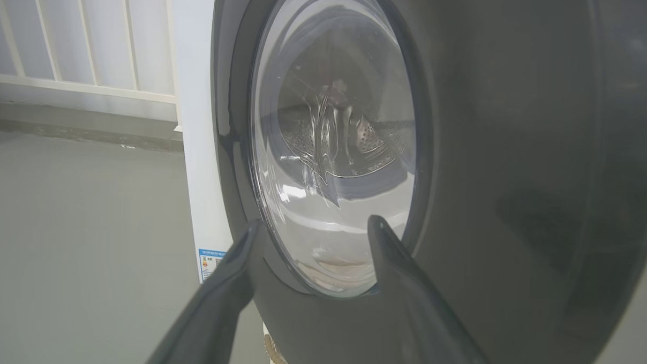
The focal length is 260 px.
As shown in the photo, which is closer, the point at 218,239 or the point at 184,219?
the point at 218,239

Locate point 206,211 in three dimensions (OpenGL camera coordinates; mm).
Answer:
(-236, -60, -534)

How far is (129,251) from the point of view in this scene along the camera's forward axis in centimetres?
71.3

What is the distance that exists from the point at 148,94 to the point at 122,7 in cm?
35.6

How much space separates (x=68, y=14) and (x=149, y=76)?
14.98 inches

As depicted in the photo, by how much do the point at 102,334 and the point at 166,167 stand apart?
0.793m

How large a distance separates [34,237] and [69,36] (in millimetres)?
960

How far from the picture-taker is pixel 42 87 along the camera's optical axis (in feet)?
4.056

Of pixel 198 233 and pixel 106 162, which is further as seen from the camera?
pixel 106 162

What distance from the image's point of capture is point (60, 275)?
0.606 metres

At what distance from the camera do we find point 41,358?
1.460 ft

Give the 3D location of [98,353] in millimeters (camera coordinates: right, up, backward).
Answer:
(-434, -331, -475)

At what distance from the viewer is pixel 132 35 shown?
1153mm

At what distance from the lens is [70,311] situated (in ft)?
1.757

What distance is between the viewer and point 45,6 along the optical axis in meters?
1.071

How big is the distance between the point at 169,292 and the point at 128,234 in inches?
11.02

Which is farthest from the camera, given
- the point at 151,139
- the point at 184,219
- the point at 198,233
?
the point at 151,139

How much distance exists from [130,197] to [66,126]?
2.255 feet

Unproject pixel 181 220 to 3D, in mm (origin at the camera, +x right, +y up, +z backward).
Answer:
(-463, -127, -859)

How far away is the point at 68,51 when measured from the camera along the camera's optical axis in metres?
1.163

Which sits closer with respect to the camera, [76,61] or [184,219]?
[184,219]

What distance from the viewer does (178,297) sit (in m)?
0.612

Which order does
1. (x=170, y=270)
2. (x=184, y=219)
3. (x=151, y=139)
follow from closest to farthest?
(x=170, y=270) < (x=184, y=219) < (x=151, y=139)
